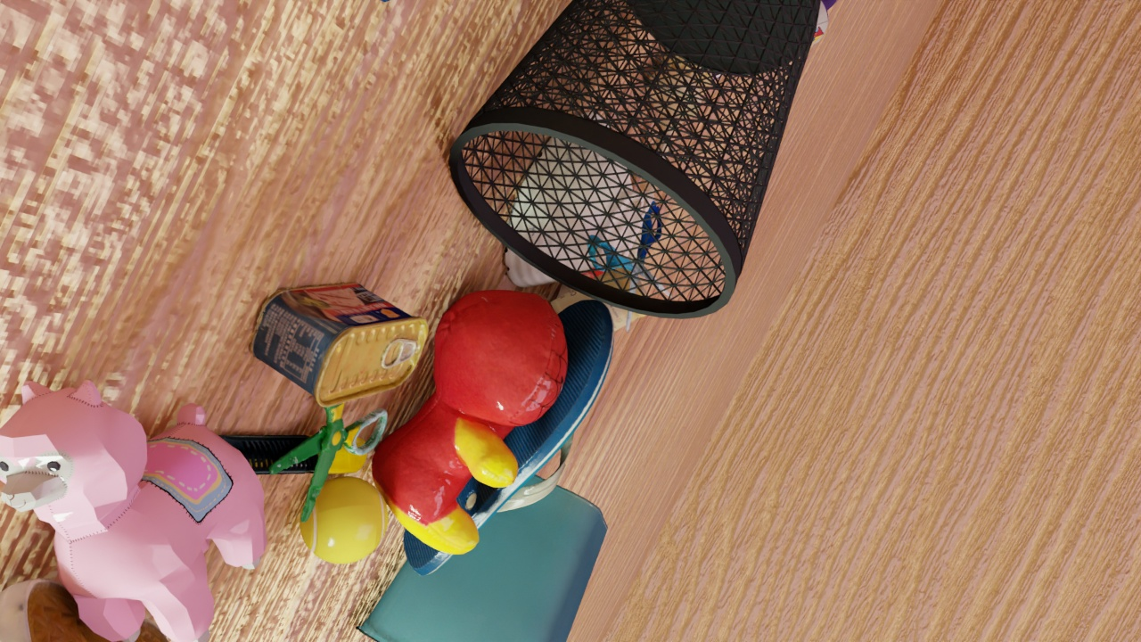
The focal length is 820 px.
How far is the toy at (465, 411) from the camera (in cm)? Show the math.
Edges: (535, 295), (413, 536)
Physical span across the view ≈ 22.1 cm
Span in the image = √((535 − 413)² + (536 − 295)²) = 270 px
Distance from the camera = focal length × physical span / span in the image = 820 × 22.1 / 270 = 67.1 cm
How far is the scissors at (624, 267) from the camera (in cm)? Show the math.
Edges: (588, 236), (630, 326)
Physical span across the view ≈ 8.9 cm
Span in the image = √((630 − 588)² + (326 − 236)²) = 99 px
Distance from the camera = focal length × physical span / span in the image = 820 × 8.9 / 99 = 73.7 cm
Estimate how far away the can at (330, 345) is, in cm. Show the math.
Edges: (252, 342), (426, 342)
Physical span across the view ≈ 11.0 cm
Span in the image = 426 − 252 = 174 px
Distance from the camera = focal length × physical span / span in the image = 820 × 11.0 / 174 = 51.8 cm
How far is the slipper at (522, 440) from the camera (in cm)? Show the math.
Edges: (605, 307), (420, 574)
Physical span across the view ≈ 28.7 cm
Span in the image = √((605 − 420)² + (574 − 307)²) = 325 px
Distance from the camera = focal length × physical span / span in the image = 820 × 28.7 / 325 = 72.4 cm
